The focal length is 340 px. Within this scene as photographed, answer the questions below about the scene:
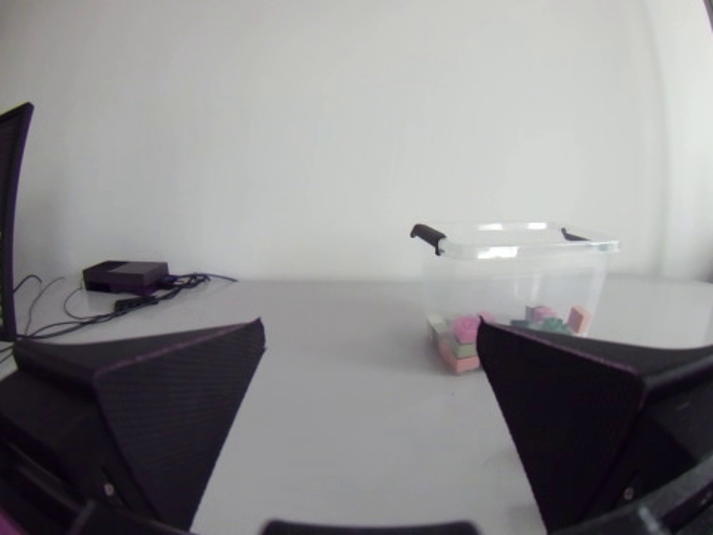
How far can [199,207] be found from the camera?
0.79m

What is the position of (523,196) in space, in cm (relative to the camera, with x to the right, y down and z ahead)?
(41.7, -17.1, 75.4)

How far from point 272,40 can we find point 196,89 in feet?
0.76

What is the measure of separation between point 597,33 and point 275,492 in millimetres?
1213

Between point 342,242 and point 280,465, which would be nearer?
point 280,465

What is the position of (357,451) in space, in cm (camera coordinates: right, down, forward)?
(-0.1, 17.9, 29.4)

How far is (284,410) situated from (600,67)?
3.585ft

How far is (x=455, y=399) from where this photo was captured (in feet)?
1.20

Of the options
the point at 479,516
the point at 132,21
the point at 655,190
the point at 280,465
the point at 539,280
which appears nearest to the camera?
the point at 479,516

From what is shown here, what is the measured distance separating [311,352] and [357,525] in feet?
0.97

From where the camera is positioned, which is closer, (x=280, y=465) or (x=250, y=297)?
(x=280, y=465)

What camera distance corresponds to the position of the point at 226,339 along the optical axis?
81 millimetres

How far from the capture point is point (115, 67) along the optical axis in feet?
2.24

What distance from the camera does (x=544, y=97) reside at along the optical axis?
680 millimetres

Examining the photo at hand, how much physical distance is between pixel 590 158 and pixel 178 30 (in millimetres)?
1184

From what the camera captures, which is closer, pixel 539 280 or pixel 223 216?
pixel 539 280

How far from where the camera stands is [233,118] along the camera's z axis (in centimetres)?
72.7

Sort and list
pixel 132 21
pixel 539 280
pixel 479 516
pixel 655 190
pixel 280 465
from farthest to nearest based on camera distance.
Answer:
pixel 655 190, pixel 132 21, pixel 539 280, pixel 280 465, pixel 479 516

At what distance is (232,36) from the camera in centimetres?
66.6

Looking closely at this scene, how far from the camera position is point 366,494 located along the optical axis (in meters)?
0.24

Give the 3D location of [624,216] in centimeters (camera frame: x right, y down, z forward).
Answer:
(78.7, -13.5, 75.2)

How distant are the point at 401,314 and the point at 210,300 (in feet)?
1.34

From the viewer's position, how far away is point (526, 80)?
0.67 m
